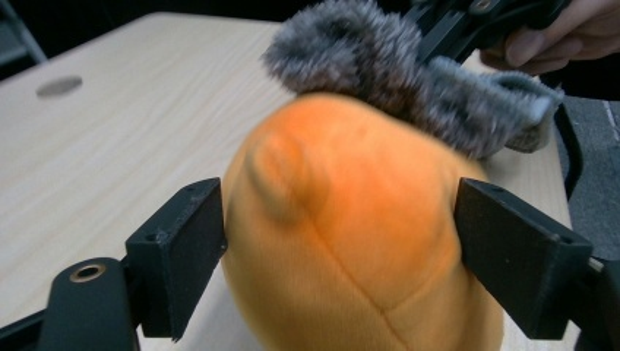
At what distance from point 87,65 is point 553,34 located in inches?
19.75

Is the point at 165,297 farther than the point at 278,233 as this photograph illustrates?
No

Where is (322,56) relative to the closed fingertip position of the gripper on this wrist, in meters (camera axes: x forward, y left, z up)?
(0.009, 0.005, 0.054)

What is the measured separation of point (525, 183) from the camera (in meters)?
0.228

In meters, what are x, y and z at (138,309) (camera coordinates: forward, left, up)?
(0.064, 0.035, -0.027)

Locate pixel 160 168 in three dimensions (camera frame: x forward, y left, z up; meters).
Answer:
(0.262, 0.124, 0.006)

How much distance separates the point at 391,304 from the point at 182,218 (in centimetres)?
6.4

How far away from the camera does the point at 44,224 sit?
8.91 inches

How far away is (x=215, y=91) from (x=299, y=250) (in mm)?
295

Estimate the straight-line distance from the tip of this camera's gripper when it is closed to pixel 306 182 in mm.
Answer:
18

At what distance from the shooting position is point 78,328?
4.8cm

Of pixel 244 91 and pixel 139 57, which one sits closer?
pixel 244 91

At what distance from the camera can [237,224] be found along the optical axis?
93 millimetres

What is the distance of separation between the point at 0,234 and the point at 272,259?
0.815 ft

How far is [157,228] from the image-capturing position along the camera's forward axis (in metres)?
0.069

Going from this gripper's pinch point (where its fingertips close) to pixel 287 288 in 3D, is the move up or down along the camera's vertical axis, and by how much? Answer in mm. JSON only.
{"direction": "down", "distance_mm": 23}

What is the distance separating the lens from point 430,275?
0.084 m

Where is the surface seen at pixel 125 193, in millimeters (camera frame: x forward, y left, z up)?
(244, 143, -14)

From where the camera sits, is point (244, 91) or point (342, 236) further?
point (244, 91)

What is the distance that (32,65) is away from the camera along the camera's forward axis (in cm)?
165.8

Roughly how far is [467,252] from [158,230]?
3.20 inches

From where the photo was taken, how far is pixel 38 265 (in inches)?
7.96

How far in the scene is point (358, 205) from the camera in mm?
102

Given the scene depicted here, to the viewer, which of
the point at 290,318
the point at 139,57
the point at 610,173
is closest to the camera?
the point at 290,318

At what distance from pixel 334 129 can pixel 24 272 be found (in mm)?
222

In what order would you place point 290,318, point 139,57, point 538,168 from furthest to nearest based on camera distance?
point 139,57
point 538,168
point 290,318

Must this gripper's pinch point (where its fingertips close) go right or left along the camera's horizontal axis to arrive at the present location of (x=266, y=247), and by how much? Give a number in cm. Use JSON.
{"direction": "left", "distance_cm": 2.1}
